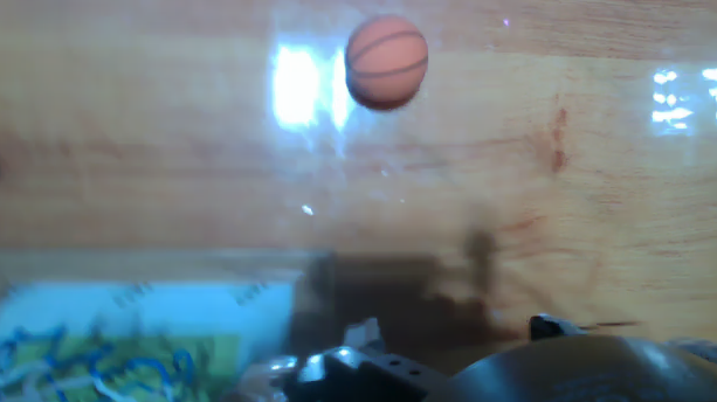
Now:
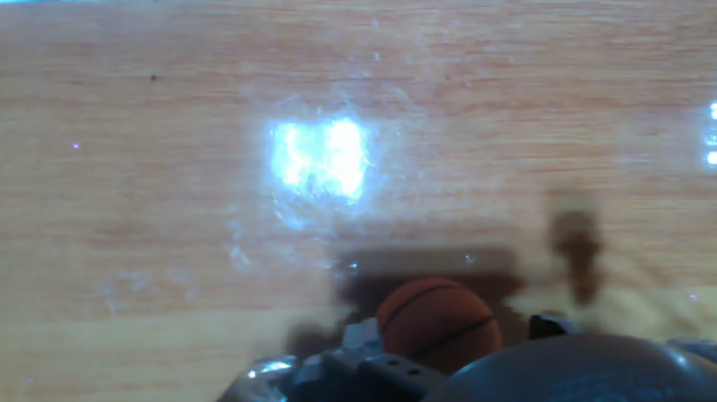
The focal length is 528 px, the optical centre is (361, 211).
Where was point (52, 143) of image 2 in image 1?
out of view
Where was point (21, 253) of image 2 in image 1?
out of view
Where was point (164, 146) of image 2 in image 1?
out of view
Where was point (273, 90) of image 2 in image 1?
out of view
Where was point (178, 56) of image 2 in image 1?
out of view
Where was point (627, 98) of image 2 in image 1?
out of view
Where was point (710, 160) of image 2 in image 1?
out of view
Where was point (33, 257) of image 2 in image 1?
out of view
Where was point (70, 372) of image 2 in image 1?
out of view
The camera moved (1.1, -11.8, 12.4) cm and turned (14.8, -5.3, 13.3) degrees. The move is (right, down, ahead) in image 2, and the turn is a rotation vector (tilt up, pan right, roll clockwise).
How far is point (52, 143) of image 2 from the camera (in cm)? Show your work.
In image 1: out of view, so can't triangulate
Depth ≈ 27.3 cm
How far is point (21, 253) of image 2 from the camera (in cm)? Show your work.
In image 1: out of view, so can't triangulate
Depth ≈ 27.2 cm
